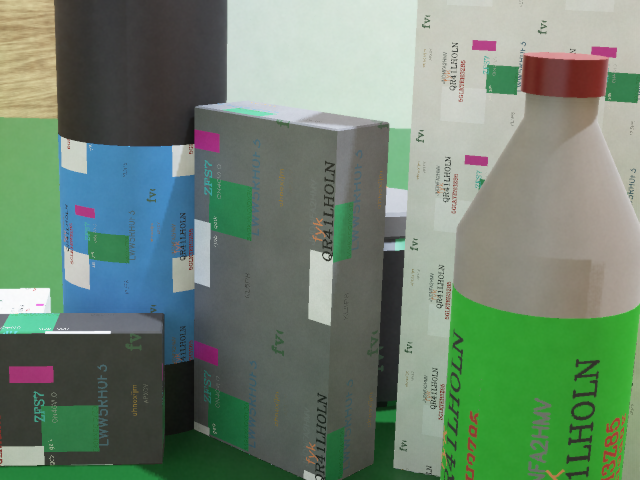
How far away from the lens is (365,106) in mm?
3686

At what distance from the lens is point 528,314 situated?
376 millimetres

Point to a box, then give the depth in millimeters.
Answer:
(288, 283), 512 millimeters

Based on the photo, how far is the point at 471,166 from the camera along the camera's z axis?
49.4 cm

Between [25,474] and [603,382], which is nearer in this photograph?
[603,382]

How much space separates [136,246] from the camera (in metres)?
0.54

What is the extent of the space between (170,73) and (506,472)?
25.5cm

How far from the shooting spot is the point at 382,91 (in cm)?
364.0

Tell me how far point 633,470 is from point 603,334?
151mm

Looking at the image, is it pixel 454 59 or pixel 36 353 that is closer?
pixel 454 59

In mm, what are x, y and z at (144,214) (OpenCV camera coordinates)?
(-88, -13, 539)

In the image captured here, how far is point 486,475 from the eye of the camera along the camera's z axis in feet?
1.30

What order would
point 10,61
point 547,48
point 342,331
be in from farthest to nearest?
point 10,61
point 342,331
point 547,48

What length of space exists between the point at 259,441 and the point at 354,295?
9.7 cm

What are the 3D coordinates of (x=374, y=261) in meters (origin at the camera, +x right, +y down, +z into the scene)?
(0.026, 0.010, 0.514)

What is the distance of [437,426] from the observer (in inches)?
20.83

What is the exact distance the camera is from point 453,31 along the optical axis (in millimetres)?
482

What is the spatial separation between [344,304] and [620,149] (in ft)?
0.47
